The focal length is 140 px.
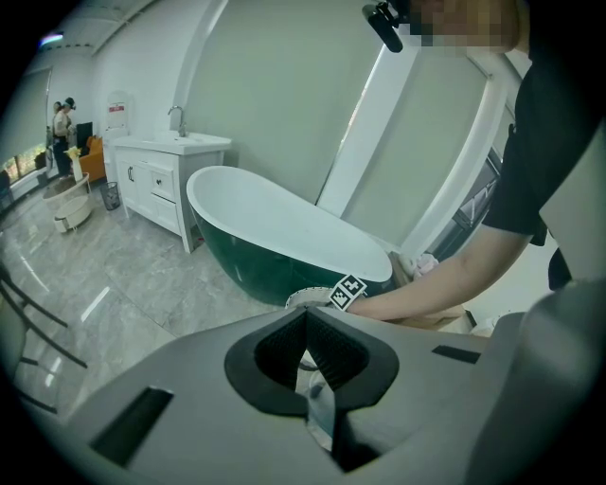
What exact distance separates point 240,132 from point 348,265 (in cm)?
151.1

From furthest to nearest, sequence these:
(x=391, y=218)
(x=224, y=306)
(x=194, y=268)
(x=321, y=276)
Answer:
(x=391, y=218) > (x=194, y=268) > (x=224, y=306) > (x=321, y=276)

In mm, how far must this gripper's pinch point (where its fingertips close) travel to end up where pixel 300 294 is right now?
597

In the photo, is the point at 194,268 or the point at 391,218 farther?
the point at 391,218

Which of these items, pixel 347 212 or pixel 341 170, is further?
pixel 347 212

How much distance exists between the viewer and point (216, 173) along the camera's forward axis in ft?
2.504

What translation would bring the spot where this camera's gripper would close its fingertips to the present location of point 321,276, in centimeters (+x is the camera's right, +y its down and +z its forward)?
(7.7, 12.7, 54.7)

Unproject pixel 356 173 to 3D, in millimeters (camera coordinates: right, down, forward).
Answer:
(399, -482, 989)

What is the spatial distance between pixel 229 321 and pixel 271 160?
4.202 feet

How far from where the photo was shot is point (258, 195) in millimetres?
1046

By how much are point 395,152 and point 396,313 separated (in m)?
1.260

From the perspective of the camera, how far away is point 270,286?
72.3 centimetres

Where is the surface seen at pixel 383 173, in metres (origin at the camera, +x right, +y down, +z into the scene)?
(0.694, -0.559, 1.095)

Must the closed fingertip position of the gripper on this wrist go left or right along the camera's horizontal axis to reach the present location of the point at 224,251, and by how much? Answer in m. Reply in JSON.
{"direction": "left", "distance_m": 0.339}

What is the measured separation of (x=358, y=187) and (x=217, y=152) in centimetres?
120.4

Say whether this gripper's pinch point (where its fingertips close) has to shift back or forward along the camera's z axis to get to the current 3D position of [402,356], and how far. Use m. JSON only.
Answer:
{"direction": "back", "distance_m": 0.066}

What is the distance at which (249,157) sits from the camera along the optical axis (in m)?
1.157

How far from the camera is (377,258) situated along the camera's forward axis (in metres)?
1.037

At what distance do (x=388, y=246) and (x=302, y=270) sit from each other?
3.848 ft

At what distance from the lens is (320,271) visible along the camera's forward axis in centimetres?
62.8

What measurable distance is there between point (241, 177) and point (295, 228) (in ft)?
1.911

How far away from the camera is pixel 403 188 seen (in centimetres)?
112.7

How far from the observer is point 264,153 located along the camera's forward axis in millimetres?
1128

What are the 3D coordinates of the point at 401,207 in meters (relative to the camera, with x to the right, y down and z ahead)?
(0.955, -0.293, 1.229)

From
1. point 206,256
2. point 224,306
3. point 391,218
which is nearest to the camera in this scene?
point 224,306

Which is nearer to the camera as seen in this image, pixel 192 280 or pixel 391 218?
pixel 192 280

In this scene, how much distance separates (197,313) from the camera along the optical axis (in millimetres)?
716
